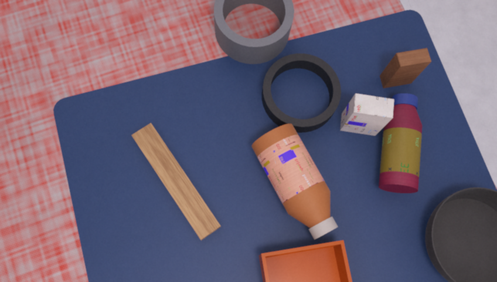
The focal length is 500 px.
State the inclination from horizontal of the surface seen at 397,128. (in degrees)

About 34 deg

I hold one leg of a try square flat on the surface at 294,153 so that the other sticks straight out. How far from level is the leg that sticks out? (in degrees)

About 75 deg

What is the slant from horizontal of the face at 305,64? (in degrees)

About 90 deg

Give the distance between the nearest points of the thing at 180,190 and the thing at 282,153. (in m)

About 0.074 meters

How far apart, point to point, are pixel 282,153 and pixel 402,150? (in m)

About 0.139 meters

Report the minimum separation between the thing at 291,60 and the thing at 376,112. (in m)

About 0.009 meters

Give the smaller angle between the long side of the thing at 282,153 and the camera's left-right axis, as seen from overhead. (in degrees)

About 62 deg

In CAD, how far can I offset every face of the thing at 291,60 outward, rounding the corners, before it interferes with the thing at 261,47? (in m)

About 0.013 meters

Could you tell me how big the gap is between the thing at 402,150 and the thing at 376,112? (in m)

About 0.005 meters

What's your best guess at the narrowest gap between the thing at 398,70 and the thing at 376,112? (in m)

About 0.042 meters

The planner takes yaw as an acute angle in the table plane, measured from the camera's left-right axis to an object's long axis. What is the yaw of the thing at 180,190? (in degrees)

About 55 deg

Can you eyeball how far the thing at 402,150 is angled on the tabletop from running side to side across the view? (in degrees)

About 81 deg

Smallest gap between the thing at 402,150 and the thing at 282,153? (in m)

About 0.060 meters

